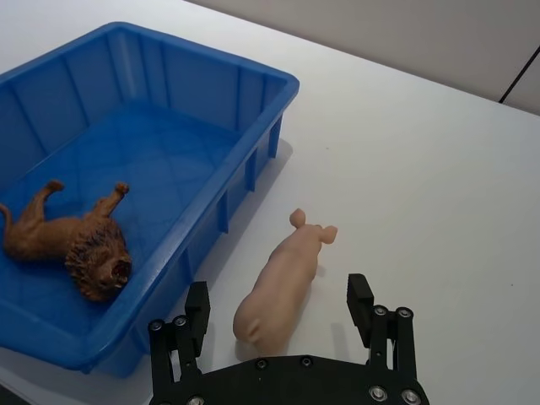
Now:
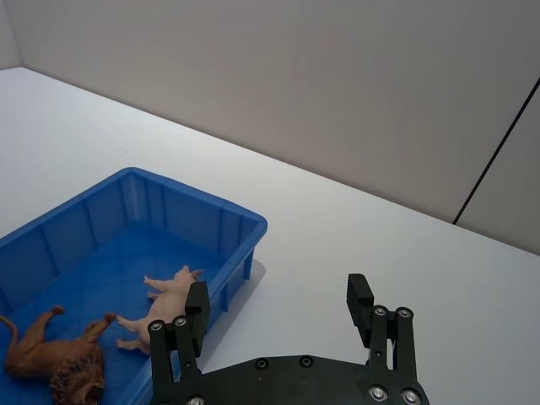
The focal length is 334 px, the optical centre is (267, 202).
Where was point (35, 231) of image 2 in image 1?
[6, 90]
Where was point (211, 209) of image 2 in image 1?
[226, 70]
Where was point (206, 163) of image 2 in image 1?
[203, 39]
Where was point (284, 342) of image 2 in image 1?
[323, 219]
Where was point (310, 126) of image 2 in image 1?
out of view
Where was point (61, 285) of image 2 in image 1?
[53, 167]
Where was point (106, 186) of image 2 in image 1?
[90, 42]
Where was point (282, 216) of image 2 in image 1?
[300, 93]
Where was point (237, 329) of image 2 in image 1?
[268, 207]
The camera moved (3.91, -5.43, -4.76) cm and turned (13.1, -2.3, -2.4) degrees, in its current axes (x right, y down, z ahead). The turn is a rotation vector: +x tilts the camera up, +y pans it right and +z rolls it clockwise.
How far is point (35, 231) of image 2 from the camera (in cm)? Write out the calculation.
Same point in image 1: (6, 90)
Lens distortion: small
With the camera's turn undone = (6, 90) rotated by (-13.1, 2.3, 2.4) degrees = (42, 163)
Disparity in y = 163 - 231 = -68 px
Pixels from centre = 163 - 202 = -39 px
Depth = (focal length * move down - pixels from centre * move ahead) / disparity = (334 * (-5.43) - (-39) * (-4.76)) / (-68) = (-1813.62 - 185.64) / (-68) = -1999.26 / (-68) = 29.4 cm
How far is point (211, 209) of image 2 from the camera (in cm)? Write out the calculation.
Same point in image 1: (226, 70)
Lens distortion: small
With the camera's turn undone = (226, 70) rotated by (-13.1, 2.3, 2.4) degrees = (245, 151)
Disparity in y = 151 - 209 = -58 px
Pixels from centre = 151 - 202 = -51 px
Depth = (focal length * move down - pixels from centre * move ahead) / disparity = (334 * (-5.43) - (-51) * (-4.76)) / (-58) = (-1813.62 - 242.76) / (-58) = -2056.38 / (-58) = 35.5 cm
